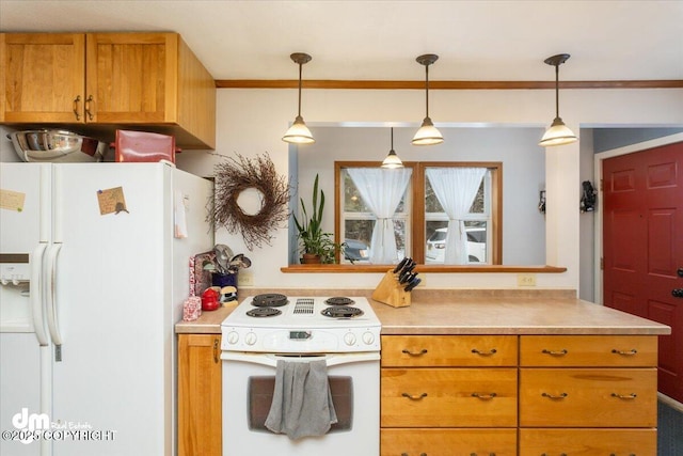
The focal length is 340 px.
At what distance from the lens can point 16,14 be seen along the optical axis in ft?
5.23

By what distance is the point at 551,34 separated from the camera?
1.74 metres

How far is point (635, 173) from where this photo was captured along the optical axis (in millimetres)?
2768

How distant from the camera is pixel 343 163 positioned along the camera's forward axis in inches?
149

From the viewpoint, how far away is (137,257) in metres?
1.56

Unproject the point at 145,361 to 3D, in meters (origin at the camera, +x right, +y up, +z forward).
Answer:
(-0.91, -0.62, 1.56)

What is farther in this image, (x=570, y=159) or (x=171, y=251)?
(x=570, y=159)

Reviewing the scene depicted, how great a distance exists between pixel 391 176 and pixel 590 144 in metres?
1.94

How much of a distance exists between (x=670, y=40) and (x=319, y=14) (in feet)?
6.09

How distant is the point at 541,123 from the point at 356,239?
2200 millimetres

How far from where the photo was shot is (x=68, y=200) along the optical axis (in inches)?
60.3

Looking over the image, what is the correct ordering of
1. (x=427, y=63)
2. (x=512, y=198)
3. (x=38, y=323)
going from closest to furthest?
1. (x=38, y=323)
2. (x=427, y=63)
3. (x=512, y=198)

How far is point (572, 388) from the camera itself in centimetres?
165

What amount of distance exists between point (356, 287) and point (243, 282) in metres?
0.78

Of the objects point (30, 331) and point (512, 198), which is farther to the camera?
point (512, 198)

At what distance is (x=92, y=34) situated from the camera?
1.72 m

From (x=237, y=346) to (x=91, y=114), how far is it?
4.59 feet

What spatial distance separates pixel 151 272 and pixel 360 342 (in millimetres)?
1045

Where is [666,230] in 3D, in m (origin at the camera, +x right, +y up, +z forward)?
(2.46, -0.02, 2.54)

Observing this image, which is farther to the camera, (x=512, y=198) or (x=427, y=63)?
(x=512, y=198)

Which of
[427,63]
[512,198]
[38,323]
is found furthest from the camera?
[512,198]

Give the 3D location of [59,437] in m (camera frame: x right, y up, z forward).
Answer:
(-1.30, -0.96, 1.54)

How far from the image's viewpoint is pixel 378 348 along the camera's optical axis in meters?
1.65
